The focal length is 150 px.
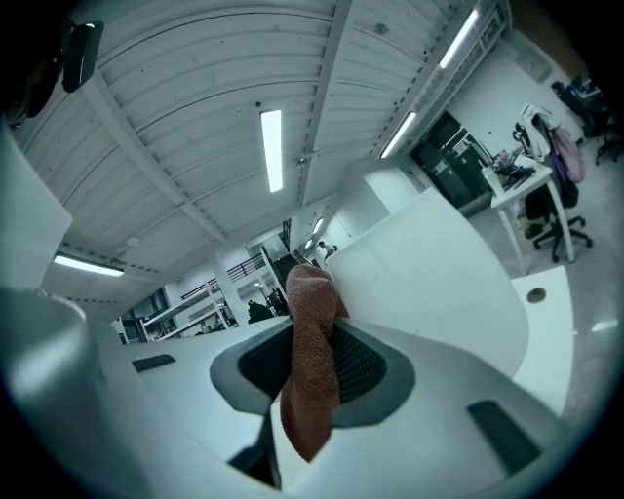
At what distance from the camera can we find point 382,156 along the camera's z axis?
2.77m

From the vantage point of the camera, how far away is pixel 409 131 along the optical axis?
105.91 inches

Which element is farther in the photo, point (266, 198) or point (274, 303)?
point (274, 303)

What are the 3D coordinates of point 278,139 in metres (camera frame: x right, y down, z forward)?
(-0.372, -1.116, 1.349)

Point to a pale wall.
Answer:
(439,264)

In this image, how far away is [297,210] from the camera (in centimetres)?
359.1

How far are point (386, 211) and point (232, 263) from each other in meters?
6.11

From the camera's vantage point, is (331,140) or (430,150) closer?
(331,140)

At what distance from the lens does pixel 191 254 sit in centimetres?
282.3

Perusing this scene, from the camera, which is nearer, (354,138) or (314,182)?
(354,138)

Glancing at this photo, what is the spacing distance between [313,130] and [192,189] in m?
1.90

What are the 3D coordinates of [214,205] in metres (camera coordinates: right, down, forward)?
(-1.679, -0.671, 2.171)

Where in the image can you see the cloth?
(312, 362)

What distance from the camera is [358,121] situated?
2.09 m

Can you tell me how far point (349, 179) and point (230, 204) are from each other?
2.75m

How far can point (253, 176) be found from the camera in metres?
2.17

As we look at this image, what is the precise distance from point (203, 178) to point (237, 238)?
5.660ft

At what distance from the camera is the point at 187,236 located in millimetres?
2355

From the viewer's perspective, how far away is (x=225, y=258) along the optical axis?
5897mm
